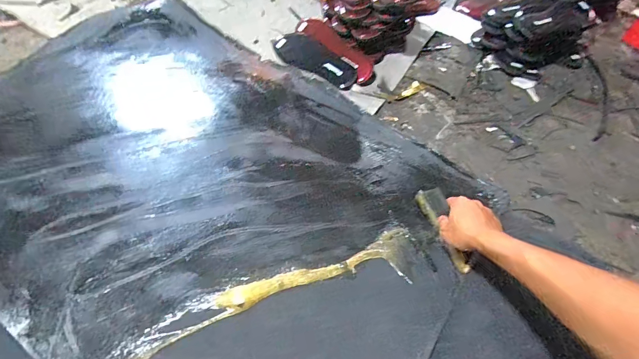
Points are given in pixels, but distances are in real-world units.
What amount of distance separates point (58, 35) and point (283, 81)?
0.608 meters

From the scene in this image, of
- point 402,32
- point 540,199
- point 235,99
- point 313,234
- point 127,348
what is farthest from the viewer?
point 402,32

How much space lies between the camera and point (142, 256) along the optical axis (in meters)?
0.560

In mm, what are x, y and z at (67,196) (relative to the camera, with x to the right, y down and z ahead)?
(-448, 30, 611)

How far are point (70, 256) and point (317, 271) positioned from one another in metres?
0.390

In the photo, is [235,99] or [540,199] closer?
[540,199]

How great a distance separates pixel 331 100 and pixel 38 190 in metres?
0.581

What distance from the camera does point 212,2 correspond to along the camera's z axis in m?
0.970

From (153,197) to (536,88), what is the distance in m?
0.923

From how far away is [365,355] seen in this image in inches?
19.61

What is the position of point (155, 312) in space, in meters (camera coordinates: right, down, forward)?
(-0.244, 0.198, 0.512)

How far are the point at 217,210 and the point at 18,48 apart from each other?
69.3 cm

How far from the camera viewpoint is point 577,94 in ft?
2.872

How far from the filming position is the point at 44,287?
20.18 inches

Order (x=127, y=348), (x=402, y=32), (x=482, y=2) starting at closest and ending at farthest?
(x=127, y=348) < (x=402, y=32) < (x=482, y=2)

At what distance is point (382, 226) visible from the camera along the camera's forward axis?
622 mm

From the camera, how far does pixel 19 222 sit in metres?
0.564

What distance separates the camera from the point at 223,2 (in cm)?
97.5

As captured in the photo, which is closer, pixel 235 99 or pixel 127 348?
pixel 127 348

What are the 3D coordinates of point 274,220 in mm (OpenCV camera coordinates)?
(-82, 73, 618)

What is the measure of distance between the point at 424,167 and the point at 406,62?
325 millimetres

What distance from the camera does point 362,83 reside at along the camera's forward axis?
0.831 m

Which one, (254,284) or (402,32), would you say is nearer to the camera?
(254,284)
